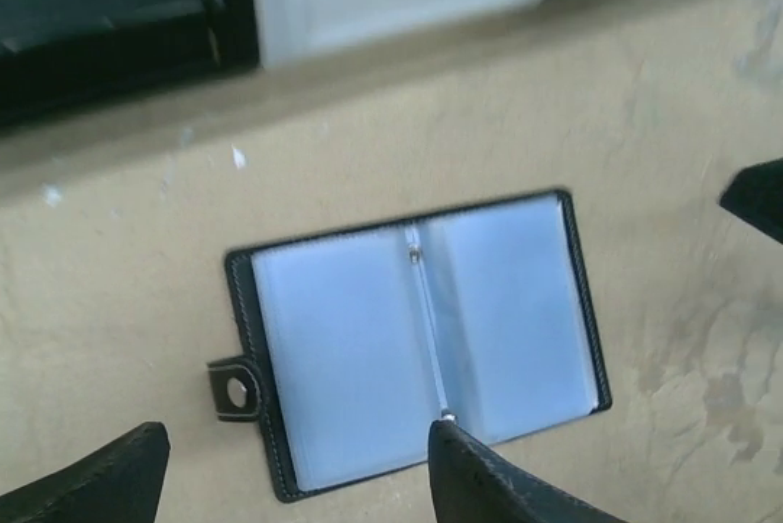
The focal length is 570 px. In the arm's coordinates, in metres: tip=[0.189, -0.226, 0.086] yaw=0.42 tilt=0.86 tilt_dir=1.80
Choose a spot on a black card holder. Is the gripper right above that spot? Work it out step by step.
Black card holder: at (243, 388)
Spot straight below the gripper: (260, 404)
Offset right in the image ≈ -0.006 m
Offset up in the image ≈ 0.006 m
Image right, in the arm's axes = (cos(yaw), sin(yaw)) = (cos(0.42), sin(0.42)) = (0.913, 0.408)
Image up, in the arm's axes = (-sin(yaw), cos(yaw)) = (-0.408, 0.913)
Move = offset right × image right + offset up × image up = -0.006 × (0.913, 0.408) + 0.006 × (-0.408, 0.913) = (-0.008, 0.003) m
Goal = tip + move = (0.189, -0.226) + (-0.008, 0.003) = (0.181, -0.223) m
Distance to move = √((-0.008)² + 0.003²) = 0.009 m
Lined up (within 0.02 m)? 0.009 < 0.02, so yes
